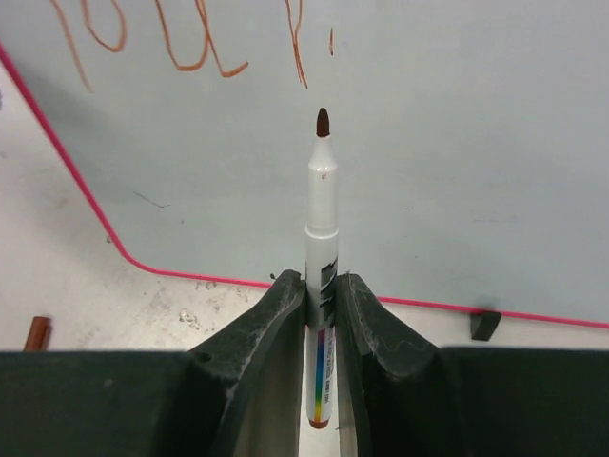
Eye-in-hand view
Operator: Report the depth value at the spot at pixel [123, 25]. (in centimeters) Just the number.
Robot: 18.1
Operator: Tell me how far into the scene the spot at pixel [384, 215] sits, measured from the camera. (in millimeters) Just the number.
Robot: 241
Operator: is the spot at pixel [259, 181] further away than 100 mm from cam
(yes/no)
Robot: yes
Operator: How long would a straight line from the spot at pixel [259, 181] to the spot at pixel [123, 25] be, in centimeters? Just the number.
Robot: 9.8
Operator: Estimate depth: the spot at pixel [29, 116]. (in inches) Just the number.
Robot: 15.8
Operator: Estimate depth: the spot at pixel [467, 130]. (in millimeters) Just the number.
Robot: 190
